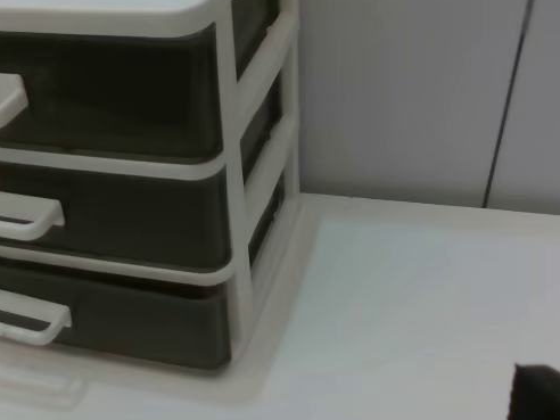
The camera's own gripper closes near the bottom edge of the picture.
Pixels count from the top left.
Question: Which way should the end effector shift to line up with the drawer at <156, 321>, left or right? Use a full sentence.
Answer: Relative to the end effector, the drawer at <156, 321> falls on the left.

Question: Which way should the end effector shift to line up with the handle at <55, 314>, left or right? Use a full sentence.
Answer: Relative to the end effector, the handle at <55, 314> falls on the left.

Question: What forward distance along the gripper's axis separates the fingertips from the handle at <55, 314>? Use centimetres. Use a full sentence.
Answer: The approach-axis offset between the TCP and the handle at <55, 314> is 34.7 centimetres.

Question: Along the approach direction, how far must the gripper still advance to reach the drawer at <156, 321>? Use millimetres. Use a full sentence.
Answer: Ignoring sideways offset, the drawer at <156, 321> is ahead of the fingertips along the approach axis by 329 millimetres.

